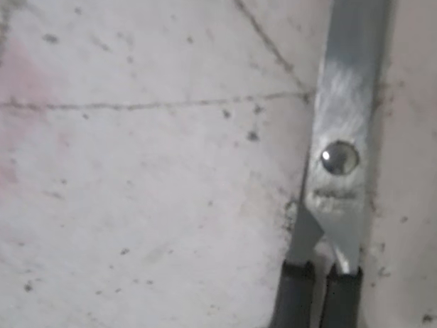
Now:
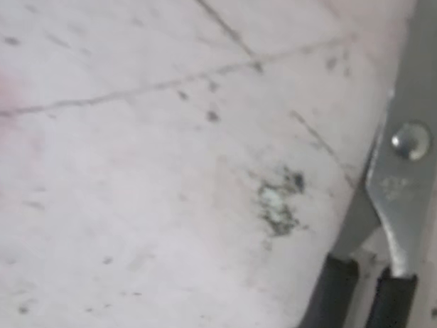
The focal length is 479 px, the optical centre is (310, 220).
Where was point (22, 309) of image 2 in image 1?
[27, 287]
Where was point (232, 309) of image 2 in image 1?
[242, 302]
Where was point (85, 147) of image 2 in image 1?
[117, 148]
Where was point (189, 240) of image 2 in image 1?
[210, 241]
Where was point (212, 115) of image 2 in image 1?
[252, 135]
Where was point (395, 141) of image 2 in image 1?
moved
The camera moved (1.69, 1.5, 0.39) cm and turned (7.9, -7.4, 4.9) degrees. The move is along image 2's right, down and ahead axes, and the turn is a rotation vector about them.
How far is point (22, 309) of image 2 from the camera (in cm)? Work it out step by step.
Same point in image 1: (27, 287)
Lens distortion: small, but non-square pixels can throw off triangulation
Depth ≈ 10.6 cm
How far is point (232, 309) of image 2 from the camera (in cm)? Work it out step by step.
Same point in image 1: (242, 302)
Lens distortion: small, but non-square pixels can throw off triangulation
Depth ≈ 10.1 cm
